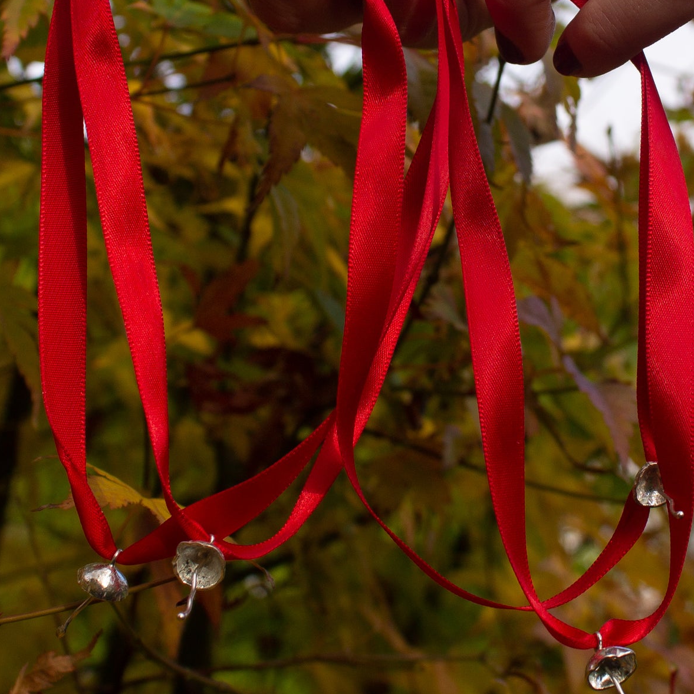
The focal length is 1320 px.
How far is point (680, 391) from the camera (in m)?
0.341
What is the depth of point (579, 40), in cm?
35.5
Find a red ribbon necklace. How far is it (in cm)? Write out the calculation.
Pixel: (372, 277)
Edges: (46, 60), (691, 520)
Apparent size = sqrt((691 - 46)**2 + (520 - 60)**2) = 792 px
Real size ~ 20.5 cm
Distance = focal length * real size / apparent size = 1320 * 20.5 / 792 = 34.2 cm
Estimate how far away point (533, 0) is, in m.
0.363
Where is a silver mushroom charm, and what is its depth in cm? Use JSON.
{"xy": [614, 674], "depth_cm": 32.1}
